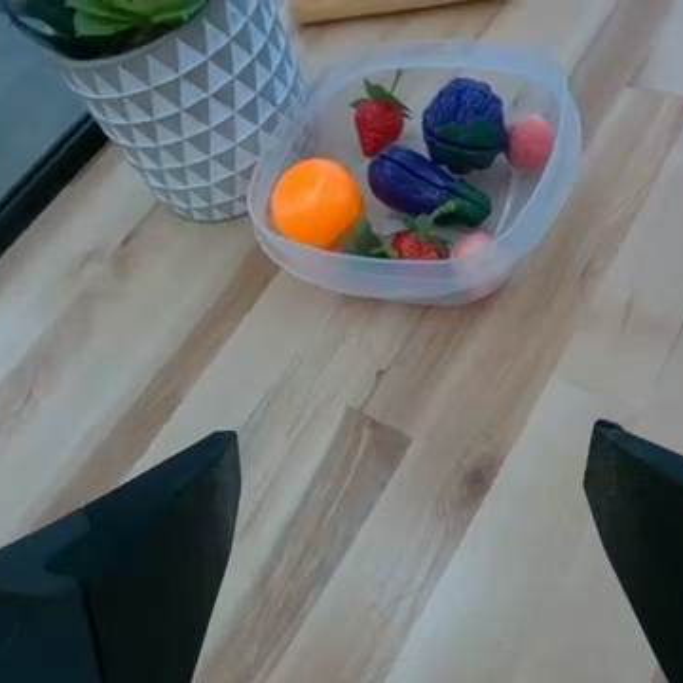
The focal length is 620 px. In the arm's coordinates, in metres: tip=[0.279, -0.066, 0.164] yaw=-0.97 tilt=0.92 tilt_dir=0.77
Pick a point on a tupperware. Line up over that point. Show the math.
Tupperware: pixel (452, 281)
Going straight down, the gripper lands at: (468, 610)
Offset right in the image ≈ 0.009 m, after correcting for the viewing angle (in raw pixels, the point is left of the landing spot)
Offset up in the image ≈ 0.141 m
Image right, in the arm's axes = (cos(yaw), sin(yaw)) = (cos(-0.97), sin(-0.97)) = (0.565, -0.825)
Image up, in the arm's axes = (-sin(yaw), cos(yaw)) = (0.825, 0.565)
Move = offset right × image right + offset up × image up = 0.009 × (0.565, -0.825) + 0.141 × (0.825, 0.565) = (0.121, 0.072) m
Goal = tip + move = (0.279, -0.066) + (0.121, 0.072) = (0.400, 0.006) m
Distance to move = √(0.121² + 0.072²) = 0.141 m
Already lined up (within 0.02 m)? 0.141 ≥ 0.02, so no
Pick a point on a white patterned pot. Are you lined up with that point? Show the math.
White patterned pot: pixel (190, 97)
Going straight down, the gripper lands at: (468, 610)
Offset right in the image ≈ -0.120 m
Offset up in the image ≈ 0.253 m
Image right, in the arm's axes = (cos(yaw), sin(yaw)) = (cos(-0.97), sin(-0.97)) = (0.565, -0.825)
Image up, in the arm's axes = (-sin(yaw), cos(yaw)) = (0.825, 0.565)
Move = offset right × image right + offset up × image up = -0.120 × (0.565, -0.825) + 0.253 × (0.825, 0.565) = (0.141, 0.242) m
Goal = tip + move = (0.279, -0.066) + (0.141, 0.242) = (0.420, 0.176) m
Distance to move = √(0.141² + 0.242²) = 0.280 m
Lined up (within 0.02 m)? 0.280 ≥ 0.02, so no
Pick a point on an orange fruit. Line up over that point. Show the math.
Orange fruit: pixel (317, 192)
Going straight down, the gripper lands at: (468, 610)
Offset right in the image ≈ -0.058 m
Offset up in the image ≈ 0.206 m
Image right, in the arm's axes = (cos(yaw), sin(yaw)) = (cos(-0.97), sin(-0.97)) = (0.565, -0.825)
Image up, in the arm's axes = (-sin(yaw), cos(yaw)) = (0.825, 0.565)
Move = offset right × image right + offset up × image up = -0.058 × (0.565, -0.825) + 0.206 × (0.825, 0.565) = (0.137, 0.164) m
Goal = tip + move = (0.279, -0.066) + (0.137, 0.164) = (0.416, 0.098) m
Distance to move = √(0.137² + 0.164²) = 0.214 m
Already lined up (within 0.02 m)? 0.214 ≥ 0.02, so no
